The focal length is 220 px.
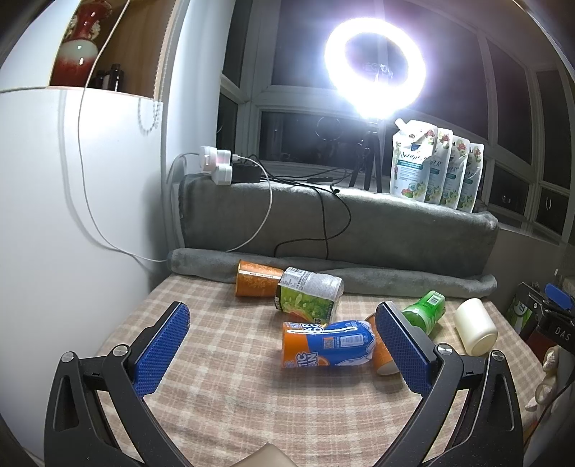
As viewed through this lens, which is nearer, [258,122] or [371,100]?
[371,100]

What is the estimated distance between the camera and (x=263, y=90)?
3.174 ft

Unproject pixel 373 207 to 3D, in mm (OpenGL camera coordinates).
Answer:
(179, 63, -415)

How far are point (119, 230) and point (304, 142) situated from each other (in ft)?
3.352

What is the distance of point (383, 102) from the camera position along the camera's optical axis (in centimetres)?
41.5

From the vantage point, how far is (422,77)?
36.0cm

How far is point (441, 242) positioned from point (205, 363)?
524mm

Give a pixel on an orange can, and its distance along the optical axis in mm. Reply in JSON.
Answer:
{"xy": [253, 283], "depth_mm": 375}

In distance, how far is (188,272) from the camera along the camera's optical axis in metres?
0.439

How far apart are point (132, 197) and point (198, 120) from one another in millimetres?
328

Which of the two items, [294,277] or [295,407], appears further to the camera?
[294,277]

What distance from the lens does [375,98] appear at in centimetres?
41.4

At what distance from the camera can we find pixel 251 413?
0.635ft

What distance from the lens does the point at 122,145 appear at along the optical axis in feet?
0.980

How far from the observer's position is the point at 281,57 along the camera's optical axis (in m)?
0.893

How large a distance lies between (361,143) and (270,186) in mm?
231

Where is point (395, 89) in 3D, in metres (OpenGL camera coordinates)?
(0.276, 0.369, -0.403)

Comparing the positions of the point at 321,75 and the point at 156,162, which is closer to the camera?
the point at 156,162

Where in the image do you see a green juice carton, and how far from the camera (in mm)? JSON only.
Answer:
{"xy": [309, 294], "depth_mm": 324}
